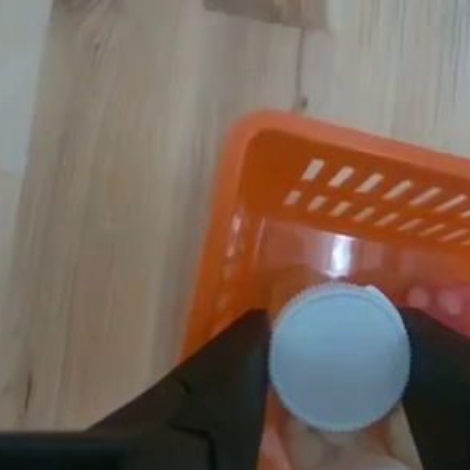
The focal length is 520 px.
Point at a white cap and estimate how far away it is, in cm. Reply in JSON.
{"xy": [340, 340], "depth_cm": 9.6}
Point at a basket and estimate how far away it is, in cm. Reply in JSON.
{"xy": [348, 203], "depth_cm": 13.9}
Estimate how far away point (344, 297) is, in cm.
9.6
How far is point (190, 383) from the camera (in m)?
0.072
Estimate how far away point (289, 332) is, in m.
0.095
